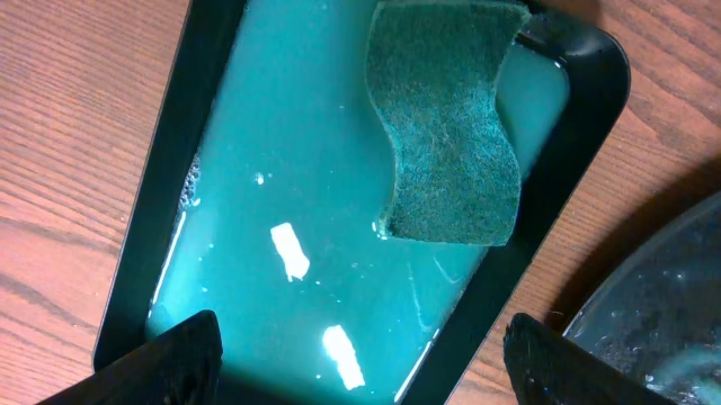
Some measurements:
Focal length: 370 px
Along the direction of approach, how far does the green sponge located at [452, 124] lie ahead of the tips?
About 10 centimetres, forward only.
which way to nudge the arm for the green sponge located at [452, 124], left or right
Right, I think.
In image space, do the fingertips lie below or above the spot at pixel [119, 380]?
The fingertips appear above the spot at pixel [119, 380] in the picture.
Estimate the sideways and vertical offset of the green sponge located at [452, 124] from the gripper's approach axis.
It's 4 centimetres right and 3 centimetres up in the gripper's frame.
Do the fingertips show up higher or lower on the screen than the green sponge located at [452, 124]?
The fingertips are lower in the shot.
